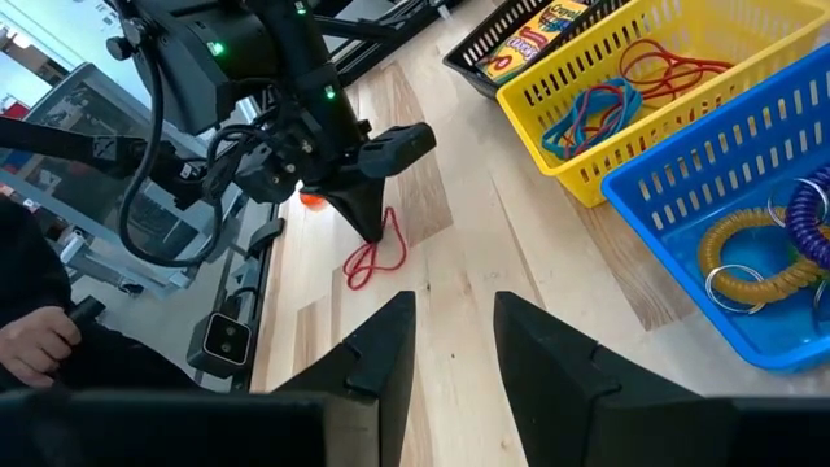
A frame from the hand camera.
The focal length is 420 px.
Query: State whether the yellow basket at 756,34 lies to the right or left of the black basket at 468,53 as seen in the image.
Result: right
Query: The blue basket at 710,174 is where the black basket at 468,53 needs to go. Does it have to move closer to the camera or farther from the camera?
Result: closer
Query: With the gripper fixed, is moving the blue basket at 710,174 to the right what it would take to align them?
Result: No
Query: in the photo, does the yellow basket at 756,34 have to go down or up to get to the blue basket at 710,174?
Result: down
